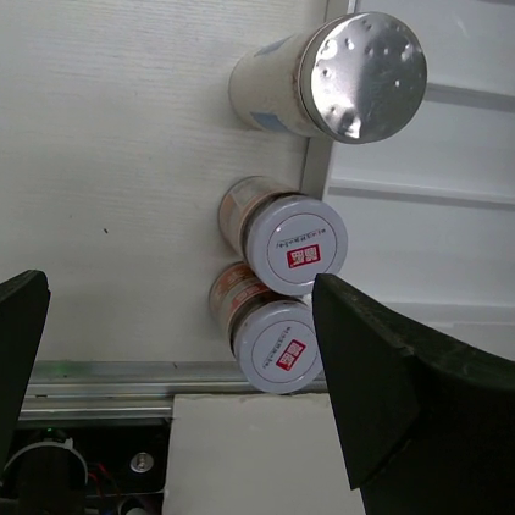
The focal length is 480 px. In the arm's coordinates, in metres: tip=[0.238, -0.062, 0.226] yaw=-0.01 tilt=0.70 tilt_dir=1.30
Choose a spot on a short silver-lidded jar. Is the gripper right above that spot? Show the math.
Short silver-lidded jar: pixel (345, 81)
Spot straight below the gripper: (130, 190)
Error right in the image: about 0.087 m
Error up in the image: about 0.067 m
Image right, in the arm's axes = (cos(yaw), sin(yaw)) = (cos(-0.01), sin(-0.01)) = (1.000, -0.010)
Image up, in the arm's axes = (-sin(yaw), cos(yaw)) = (0.010, 1.000)
Move = error right * image right + error up * image up = 0.087 * (1.000, -0.010) + 0.067 * (0.010, 1.000) = (0.088, 0.066) m
New position = tip + move = (0.238, -0.062) + (0.088, 0.066) = (0.326, 0.004) m
Distance to move = sqrt(0.088^2 + 0.066^2) = 0.110 m
Lined up (within 0.02 m)? 0.110 >= 0.02, so no
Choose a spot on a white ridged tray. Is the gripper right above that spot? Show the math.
White ridged tray: pixel (468, 209)
Spot straight below the gripper: (130, 190)
Error right in the image: about 0.284 m
Error up in the image: about -0.023 m
Image right, in the arm's axes = (cos(yaw), sin(yaw)) = (cos(-0.01), sin(-0.01)) = (1.000, -0.010)
Image up, in the arm's axes = (-sin(yaw), cos(yaw)) = (0.010, 1.000)
Move = error right * image right + error up * image up = 0.284 * (1.000, -0.010) + (-0.023) * (0.010, 1.000) = (0.284, -0.026) m
New position = tip + move = (0.238, -0.062) + (0.284, -0.026) = (0.522, -0.088) m
Distance to move = sqrt(0.284^2 + (-0.026)^2) = 0.285 m
Lined up (within 0.02 m)? 0.285 >= 0.02, so no
